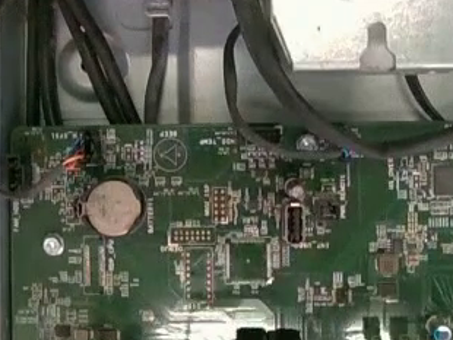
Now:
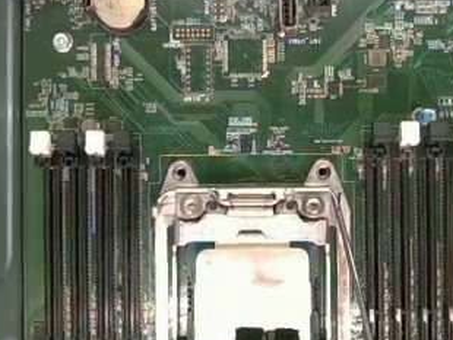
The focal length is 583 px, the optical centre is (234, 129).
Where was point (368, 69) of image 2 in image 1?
[379, 275]
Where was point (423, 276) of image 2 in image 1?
out of view
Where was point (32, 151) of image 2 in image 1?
out of view
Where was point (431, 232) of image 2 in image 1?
out of view
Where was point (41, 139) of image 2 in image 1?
out of view
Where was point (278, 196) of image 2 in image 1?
out of view
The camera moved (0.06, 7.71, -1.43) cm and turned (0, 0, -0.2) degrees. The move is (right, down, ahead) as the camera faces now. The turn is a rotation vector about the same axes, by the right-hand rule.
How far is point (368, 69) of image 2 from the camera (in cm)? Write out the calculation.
In image 1: (379, 275)
Lens distortion: small
With the camera's turn undone = (379, 275) rotated by (0, 0, 0.2) degrees = (378, 276)
Disparity in y = 276 − 69 = 207 px
Pixels from centre = 276 − 129 = 147 px
Depth = (focal length × move down − pixels from centre × move ahead) / disparity = (583 × 7.71 − 147 × (-1.43)) / 207 = (4494.93 − (-210.21)) / 207 = 4705.14 / 207 = 22.7 cm
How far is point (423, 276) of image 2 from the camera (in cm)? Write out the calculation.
In image 1: out of view, so can't triangulate
Depth by eye ≈ 22.2 cm
